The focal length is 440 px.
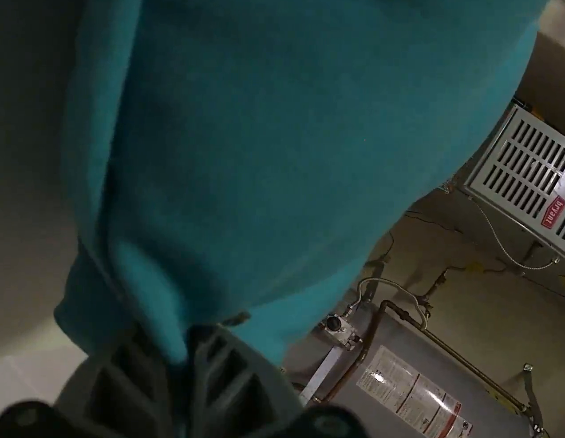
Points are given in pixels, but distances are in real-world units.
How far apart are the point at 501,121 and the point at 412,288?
2.960 feet

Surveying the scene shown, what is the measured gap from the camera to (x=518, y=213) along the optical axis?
59.94 inches

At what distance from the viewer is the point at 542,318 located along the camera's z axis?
7.009ft

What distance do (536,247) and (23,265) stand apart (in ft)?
5.692

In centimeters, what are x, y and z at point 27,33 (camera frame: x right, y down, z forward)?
(-5.7, -4.3, 8.6)

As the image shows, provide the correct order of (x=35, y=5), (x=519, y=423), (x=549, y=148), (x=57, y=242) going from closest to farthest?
(x=35, y=5), (x=57, y=242), (x=549, y=148), (x=519, y=423)

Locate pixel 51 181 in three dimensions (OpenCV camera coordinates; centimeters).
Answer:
(-7.2, -1.2, 12.5)

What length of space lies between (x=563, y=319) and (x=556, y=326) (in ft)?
0.153

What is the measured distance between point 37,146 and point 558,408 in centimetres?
261.6

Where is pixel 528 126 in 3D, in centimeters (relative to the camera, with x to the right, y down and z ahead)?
(85.5, -31.4, 155.4)

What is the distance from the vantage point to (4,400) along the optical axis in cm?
87.4

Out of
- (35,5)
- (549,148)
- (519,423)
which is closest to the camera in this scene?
(35,5)

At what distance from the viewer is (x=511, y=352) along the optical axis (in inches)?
84.03

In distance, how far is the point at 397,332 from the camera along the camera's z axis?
1784 mm

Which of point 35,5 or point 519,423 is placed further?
point 519,423

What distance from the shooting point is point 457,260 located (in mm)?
2164

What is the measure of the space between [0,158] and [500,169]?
1.665 metres

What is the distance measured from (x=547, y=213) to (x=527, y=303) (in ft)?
2.640

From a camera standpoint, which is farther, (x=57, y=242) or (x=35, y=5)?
(x=57, y=242)

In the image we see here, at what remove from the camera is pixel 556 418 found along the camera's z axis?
208.8 cm

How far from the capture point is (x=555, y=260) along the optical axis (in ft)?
5.064

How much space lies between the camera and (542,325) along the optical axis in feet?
7.005
